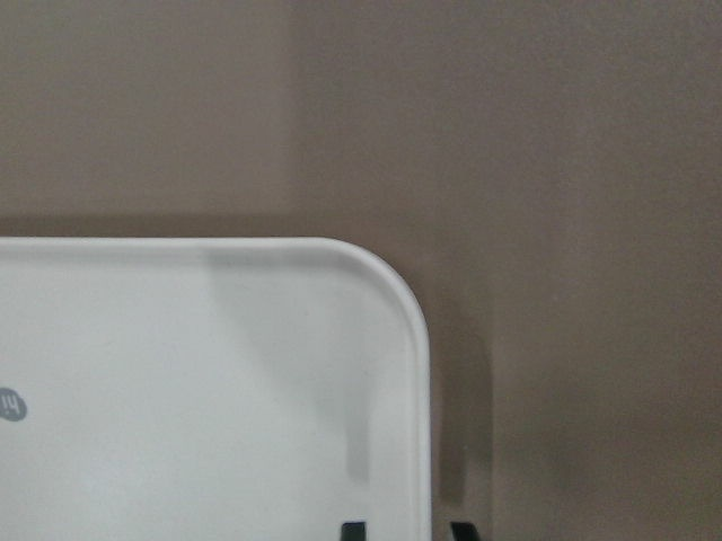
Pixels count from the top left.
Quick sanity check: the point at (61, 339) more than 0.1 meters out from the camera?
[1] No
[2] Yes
2
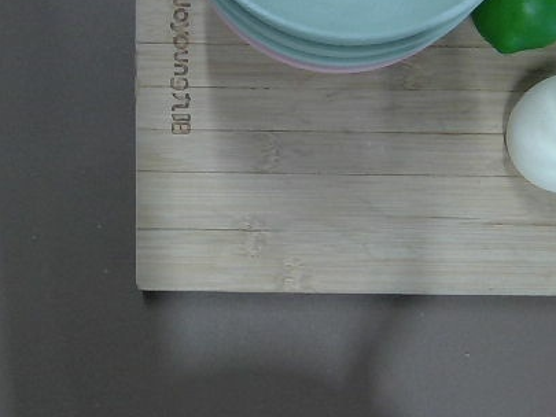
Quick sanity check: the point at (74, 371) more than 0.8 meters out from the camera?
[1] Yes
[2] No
2
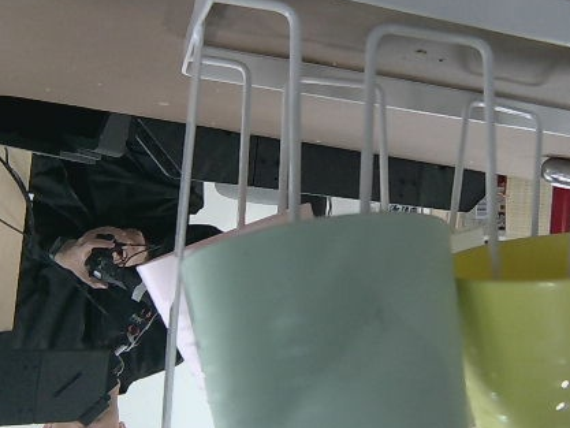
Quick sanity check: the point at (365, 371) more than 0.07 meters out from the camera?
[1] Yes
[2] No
1
